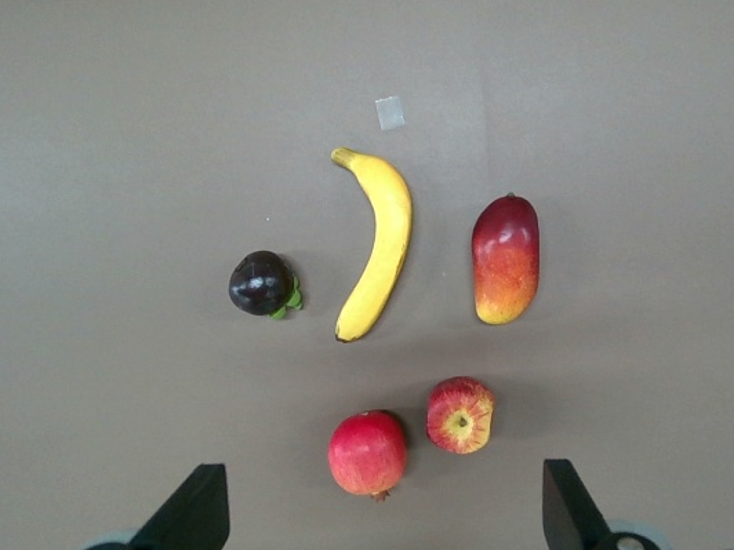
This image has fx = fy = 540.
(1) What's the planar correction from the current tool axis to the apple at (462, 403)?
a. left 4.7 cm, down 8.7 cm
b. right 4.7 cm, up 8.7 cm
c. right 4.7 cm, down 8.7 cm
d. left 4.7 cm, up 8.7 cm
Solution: c
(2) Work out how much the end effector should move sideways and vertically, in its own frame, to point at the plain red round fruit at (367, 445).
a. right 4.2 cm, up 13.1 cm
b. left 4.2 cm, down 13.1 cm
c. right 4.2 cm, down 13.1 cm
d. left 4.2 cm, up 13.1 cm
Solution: b
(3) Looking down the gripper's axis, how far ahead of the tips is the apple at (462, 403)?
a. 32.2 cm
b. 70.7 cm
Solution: a
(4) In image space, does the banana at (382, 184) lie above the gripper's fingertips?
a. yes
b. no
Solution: a
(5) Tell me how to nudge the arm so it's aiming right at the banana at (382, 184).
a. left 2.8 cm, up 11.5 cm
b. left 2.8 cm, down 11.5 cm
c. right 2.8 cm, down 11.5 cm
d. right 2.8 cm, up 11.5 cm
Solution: a
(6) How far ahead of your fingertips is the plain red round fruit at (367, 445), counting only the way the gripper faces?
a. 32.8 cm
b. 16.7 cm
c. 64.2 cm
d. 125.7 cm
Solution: a
